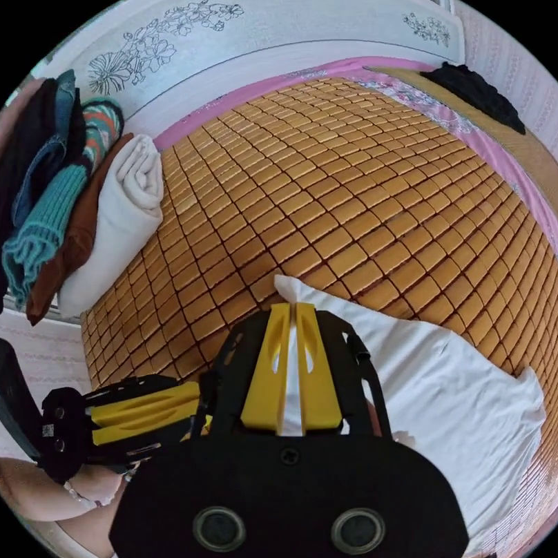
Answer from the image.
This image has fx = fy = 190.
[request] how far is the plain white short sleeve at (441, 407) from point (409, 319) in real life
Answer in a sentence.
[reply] Point (409, 319) and the plain white short sleeve at (441, 407) are 90mm apart.
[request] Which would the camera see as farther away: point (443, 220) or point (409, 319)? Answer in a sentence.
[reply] Of point (443, 220) and point (409, 319), the more remote from the camera is point (443, 220).
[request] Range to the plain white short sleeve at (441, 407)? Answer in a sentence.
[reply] The distance from the camera to the plain white short sleeve at (441, 407) is 108mm.
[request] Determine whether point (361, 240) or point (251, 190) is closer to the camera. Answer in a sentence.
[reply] Between point (361, 240) and point (251, 190), the one closer to the camera is point (361, 240).
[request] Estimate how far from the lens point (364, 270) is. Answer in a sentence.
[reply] Point (364, 270) appears at a camera distance of 168mm.
